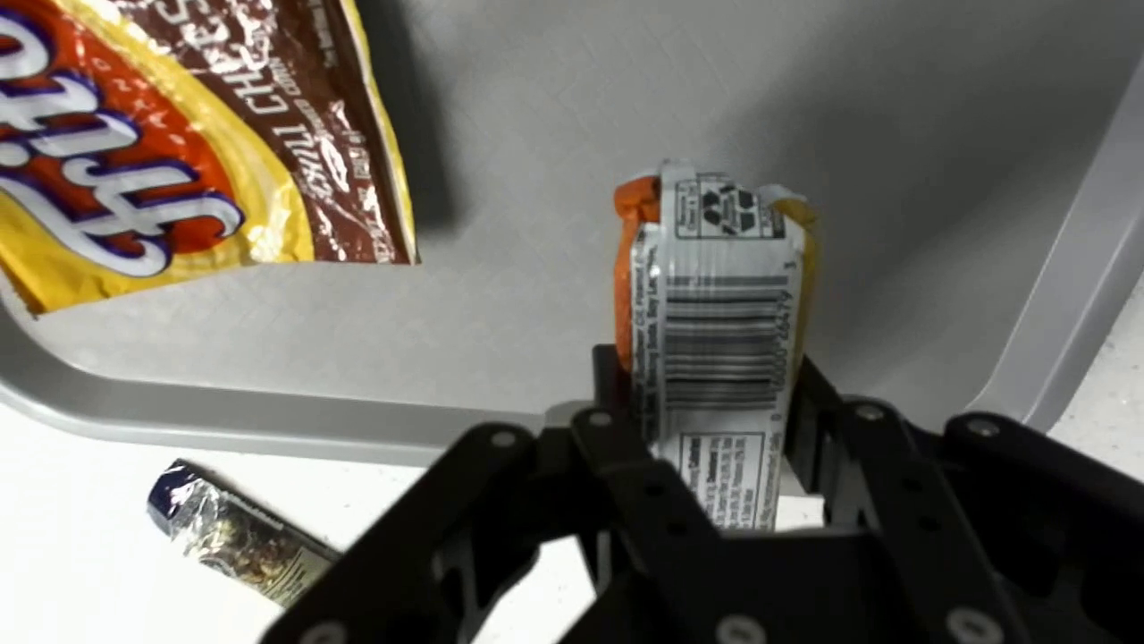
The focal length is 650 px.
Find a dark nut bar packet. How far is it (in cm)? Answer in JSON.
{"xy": [224, 530], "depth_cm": 29.0}
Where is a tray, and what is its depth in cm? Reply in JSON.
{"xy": [943, 114], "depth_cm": 20.0}
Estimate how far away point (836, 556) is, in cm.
8.9
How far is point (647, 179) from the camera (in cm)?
14.6
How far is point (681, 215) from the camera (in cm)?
13.4
